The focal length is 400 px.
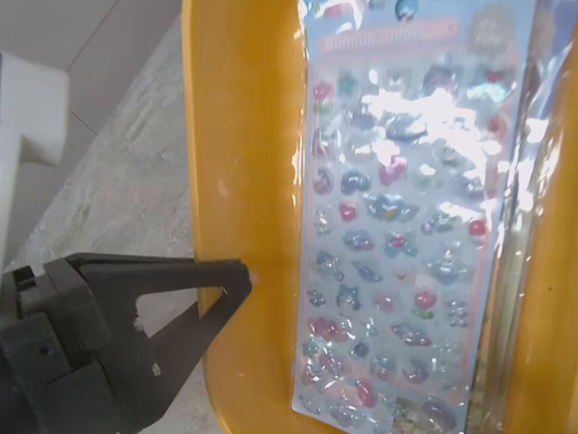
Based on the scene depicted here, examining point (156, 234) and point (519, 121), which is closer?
point (519, 121)

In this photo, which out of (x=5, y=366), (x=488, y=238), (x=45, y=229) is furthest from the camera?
(x=45, y=229)

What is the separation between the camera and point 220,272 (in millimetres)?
193

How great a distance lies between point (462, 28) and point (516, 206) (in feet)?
0.222

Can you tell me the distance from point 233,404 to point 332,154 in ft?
0.447

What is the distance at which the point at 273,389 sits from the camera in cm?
24.2

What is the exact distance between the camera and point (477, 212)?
0.542 feet

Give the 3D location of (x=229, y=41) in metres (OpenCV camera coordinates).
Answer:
(-0.029, -0.079, 0.215)

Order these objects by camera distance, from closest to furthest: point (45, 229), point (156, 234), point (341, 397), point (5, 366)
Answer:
point (5, 366) → point (341, 397) → point (156, 234) → point (45, 229)

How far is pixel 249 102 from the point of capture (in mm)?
230

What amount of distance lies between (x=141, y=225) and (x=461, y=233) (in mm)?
374

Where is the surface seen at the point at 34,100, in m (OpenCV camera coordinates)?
(-0.085, -0.035, 0.146)

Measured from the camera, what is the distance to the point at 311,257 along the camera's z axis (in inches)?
8.86

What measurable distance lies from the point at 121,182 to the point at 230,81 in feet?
1.134

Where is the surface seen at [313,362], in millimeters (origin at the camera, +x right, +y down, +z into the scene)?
(15, 82, 231)

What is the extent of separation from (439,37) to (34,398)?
190mm

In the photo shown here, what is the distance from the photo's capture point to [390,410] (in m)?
0.202

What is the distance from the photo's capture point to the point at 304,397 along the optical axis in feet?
0.779

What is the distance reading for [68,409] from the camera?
0.444 feet

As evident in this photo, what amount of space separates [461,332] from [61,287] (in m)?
0.164

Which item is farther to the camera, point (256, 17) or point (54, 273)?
point (256, 17)

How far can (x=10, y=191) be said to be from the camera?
5.50 inches
